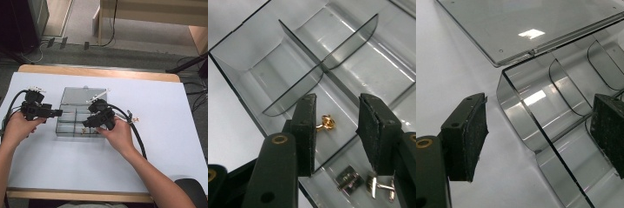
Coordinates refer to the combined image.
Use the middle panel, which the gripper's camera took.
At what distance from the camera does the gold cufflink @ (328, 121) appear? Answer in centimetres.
roughly 15.0 centimetres

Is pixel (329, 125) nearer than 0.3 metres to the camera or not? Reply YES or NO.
YES

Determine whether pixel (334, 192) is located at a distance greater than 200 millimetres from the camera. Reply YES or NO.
NO

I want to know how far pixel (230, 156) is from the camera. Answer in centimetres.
roughly 17.5 centimetres

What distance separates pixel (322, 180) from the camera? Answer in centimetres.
roughly 14.5 centimetres

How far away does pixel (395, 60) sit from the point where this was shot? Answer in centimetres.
roughly 15.3 centimetres

